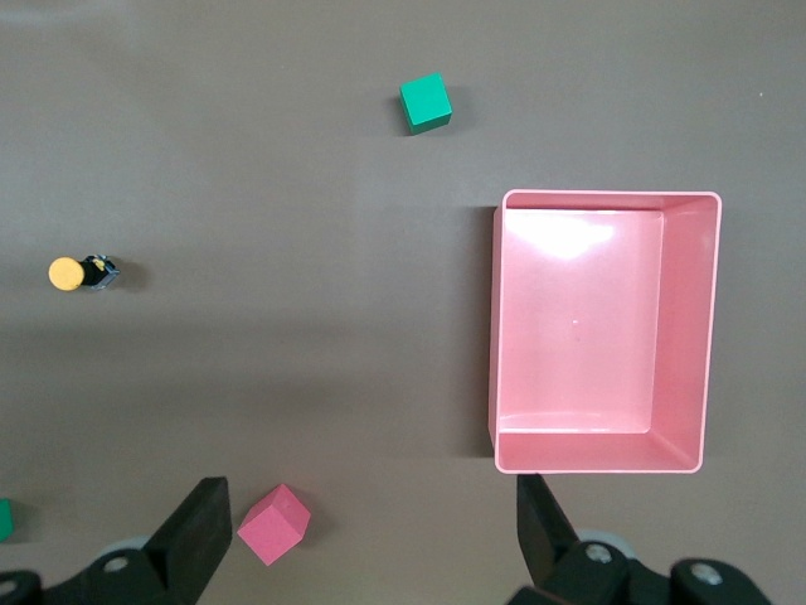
required jaw opening for the green cube at 423,97:
2.1 inches
the pink bin at 606,274 camera depth:
25.0 inches
